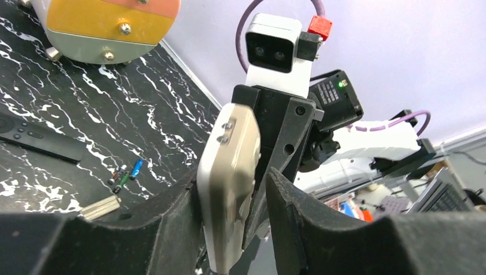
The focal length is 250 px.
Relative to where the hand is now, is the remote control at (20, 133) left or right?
left
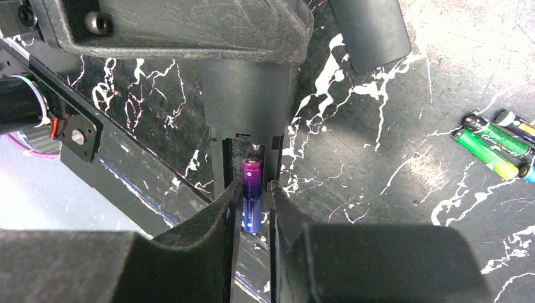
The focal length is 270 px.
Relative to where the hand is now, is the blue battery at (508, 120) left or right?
right
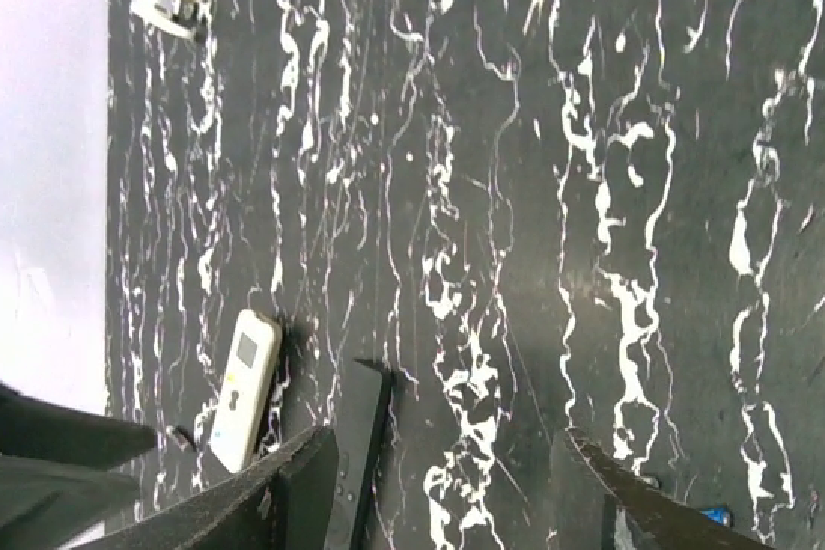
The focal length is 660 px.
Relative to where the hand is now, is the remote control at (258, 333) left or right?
left
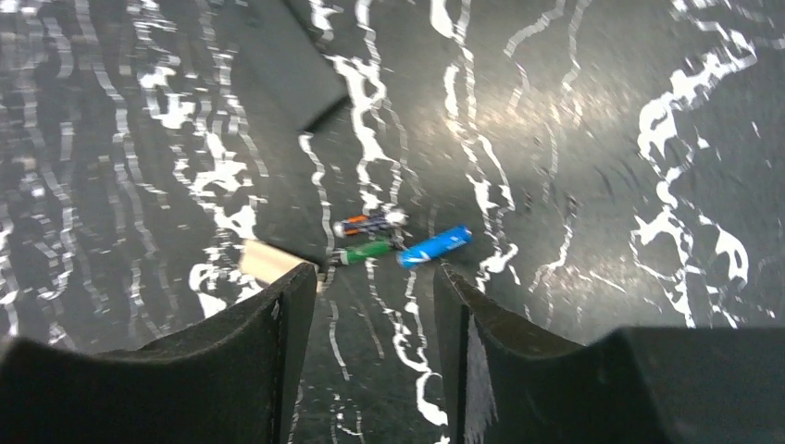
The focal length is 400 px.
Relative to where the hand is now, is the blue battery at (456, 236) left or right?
right
